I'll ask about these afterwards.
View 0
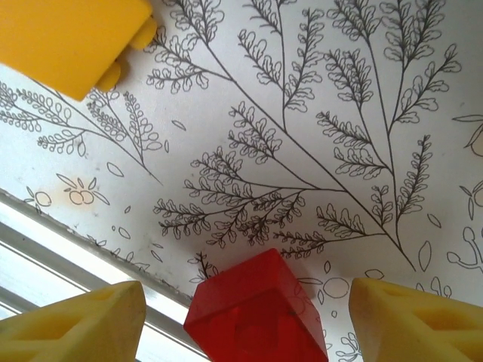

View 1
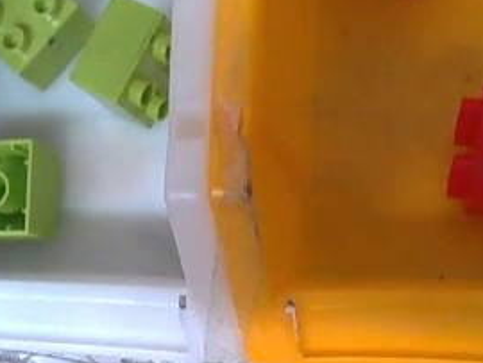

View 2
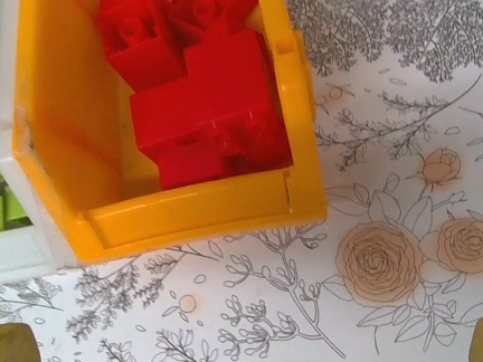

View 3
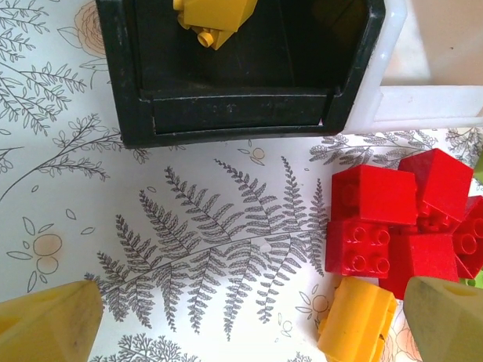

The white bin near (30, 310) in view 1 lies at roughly 200 mm from the camera.
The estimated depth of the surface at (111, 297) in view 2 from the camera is 236 mm.
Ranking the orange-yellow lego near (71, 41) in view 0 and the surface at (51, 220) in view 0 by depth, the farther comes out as the surface at (51, 220) in view 0.
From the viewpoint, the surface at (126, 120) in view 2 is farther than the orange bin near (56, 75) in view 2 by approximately 54 mm.
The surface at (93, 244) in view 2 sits 202 mm from the camera.
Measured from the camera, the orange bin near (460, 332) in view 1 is 173 mm away.
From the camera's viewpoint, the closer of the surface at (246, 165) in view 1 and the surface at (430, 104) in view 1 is the surface at (246, 165) in view 1.
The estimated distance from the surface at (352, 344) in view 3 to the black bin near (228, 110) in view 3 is 135 mm.
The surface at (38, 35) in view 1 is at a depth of 240 mm.
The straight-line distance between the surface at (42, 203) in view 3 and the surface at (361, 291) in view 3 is 175 mm.
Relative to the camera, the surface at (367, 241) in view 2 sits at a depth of 212 mm.
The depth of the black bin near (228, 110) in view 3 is 149 mm.
